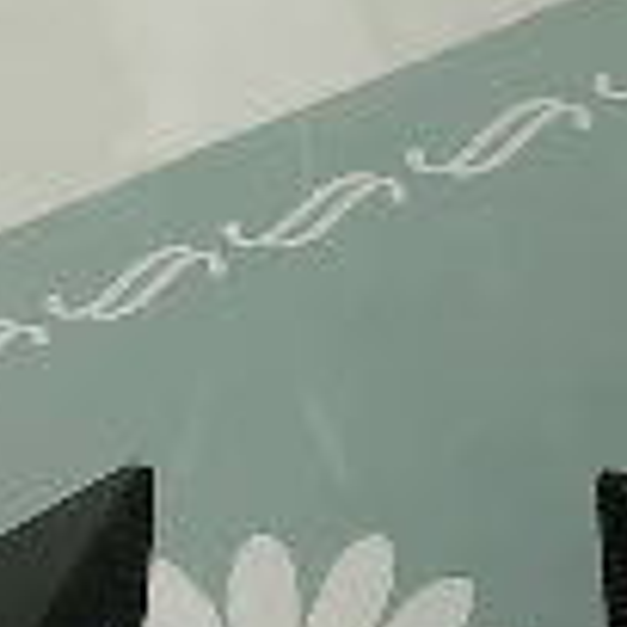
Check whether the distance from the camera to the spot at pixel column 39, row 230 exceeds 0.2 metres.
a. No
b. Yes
b.
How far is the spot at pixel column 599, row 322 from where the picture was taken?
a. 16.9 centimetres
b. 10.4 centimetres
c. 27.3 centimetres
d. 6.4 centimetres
c.
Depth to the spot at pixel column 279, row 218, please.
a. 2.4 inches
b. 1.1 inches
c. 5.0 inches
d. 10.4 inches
d.
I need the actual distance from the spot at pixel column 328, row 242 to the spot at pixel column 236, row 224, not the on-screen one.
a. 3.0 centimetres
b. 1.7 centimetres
b.
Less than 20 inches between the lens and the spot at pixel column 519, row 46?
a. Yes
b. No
a.
